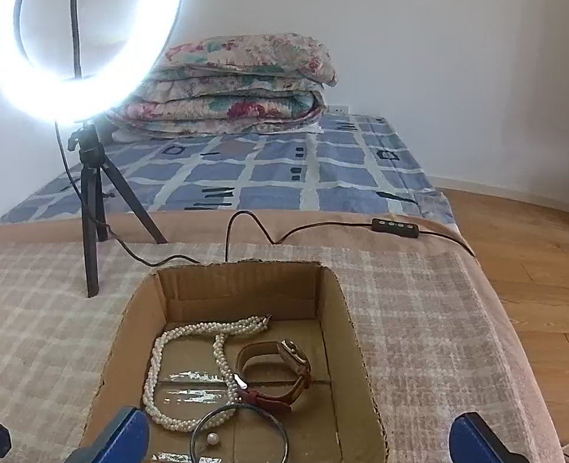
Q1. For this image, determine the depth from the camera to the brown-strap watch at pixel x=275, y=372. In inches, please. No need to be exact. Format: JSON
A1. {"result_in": 11}

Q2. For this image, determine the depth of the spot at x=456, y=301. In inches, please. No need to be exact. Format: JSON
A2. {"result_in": 14}

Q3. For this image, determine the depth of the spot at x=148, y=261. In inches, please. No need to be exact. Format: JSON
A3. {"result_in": 18}

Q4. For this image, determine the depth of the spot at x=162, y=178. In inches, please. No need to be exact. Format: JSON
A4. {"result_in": 30}

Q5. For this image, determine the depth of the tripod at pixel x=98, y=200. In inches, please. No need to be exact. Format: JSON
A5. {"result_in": 17}

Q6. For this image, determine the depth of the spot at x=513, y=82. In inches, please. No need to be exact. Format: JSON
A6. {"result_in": 52}

